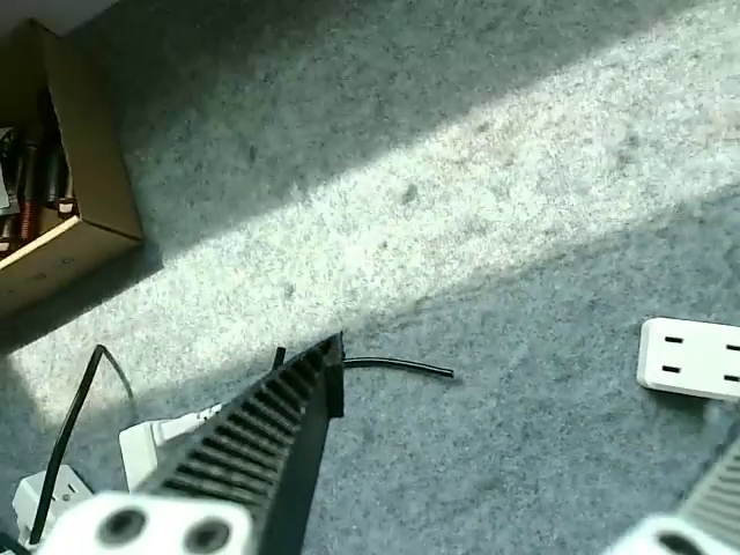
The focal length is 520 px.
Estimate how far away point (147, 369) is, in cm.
31.4
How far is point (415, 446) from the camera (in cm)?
25.4
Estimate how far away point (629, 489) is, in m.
0.22
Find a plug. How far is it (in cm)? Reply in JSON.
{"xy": [689, 357], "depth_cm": 20.8}
